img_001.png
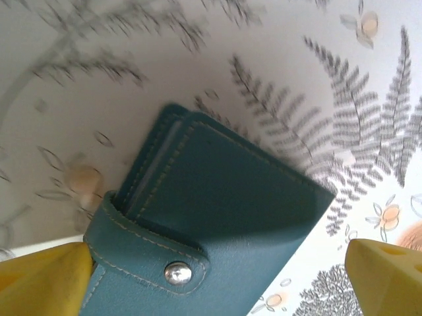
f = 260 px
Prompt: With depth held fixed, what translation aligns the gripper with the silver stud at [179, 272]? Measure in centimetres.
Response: 1.4 cm to the left, 0.4 cm down.

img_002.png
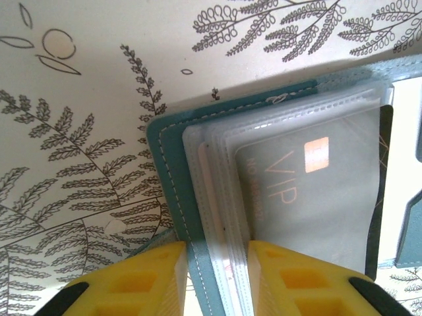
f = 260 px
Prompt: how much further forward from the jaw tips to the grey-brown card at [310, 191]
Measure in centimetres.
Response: Around 0.5 cm.

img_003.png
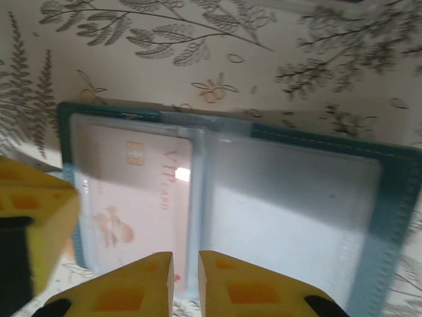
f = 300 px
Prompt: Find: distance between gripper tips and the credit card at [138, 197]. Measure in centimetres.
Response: Around 5.8 cm.

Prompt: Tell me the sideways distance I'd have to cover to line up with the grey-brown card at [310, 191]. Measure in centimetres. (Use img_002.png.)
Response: 3.2 cm to the right.

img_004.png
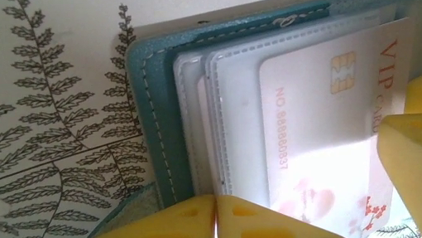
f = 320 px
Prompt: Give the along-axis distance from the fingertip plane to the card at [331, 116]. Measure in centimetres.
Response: Around 1.5 cm.

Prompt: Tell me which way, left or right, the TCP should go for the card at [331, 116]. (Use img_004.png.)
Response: Right.

